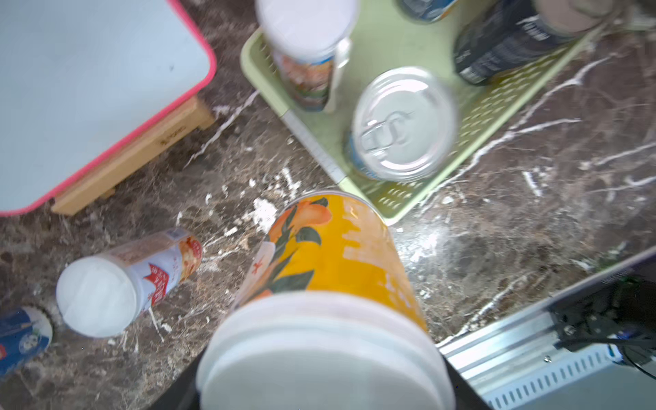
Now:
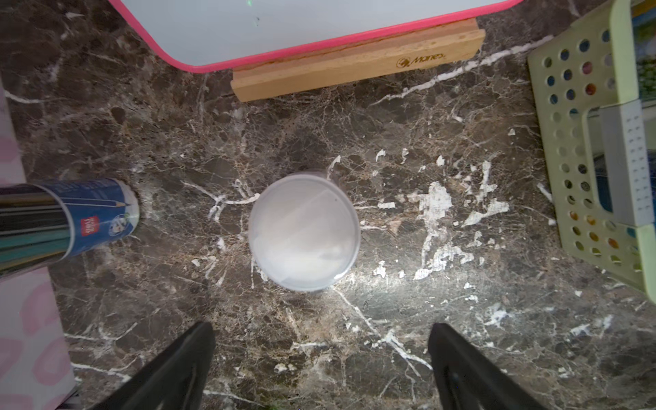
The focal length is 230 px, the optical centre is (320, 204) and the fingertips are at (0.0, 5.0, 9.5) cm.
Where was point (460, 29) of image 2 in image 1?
[183, 109]
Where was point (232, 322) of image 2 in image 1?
[160, 376]
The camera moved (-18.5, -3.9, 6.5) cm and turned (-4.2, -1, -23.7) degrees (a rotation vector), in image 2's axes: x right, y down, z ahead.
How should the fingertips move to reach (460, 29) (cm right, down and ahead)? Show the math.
Match in image 1: (183, 109)
Lens distortion: small
Corrected for the turn = (183, 109) rotated by (4.2, 1, 23.7) degrees = (237, 41)
Disparity in x = 237 - 460 = -223 px
Pixels from centre = 237 - 320 = -83 px
Depth = (focal length * move right - pixels from centre * move ahead) / disparity = (230 * (-18.5) - (-83) * 6.5) / (-223) = (-4255 - (-539.5)) / (-223) = -3715.5 / (-223) = 16.7 cm
Right of the camera ~ 10.2 cm
Down from the camera ~ -11.9 cm
Offset = (right, down, depth) - fingertips = (10.2, -11.9, 16.7) - (0.0, 5.0, 9.5) = (10.2, -16.9, 7.2) cm
Would the fingertips close on that exact spot? no
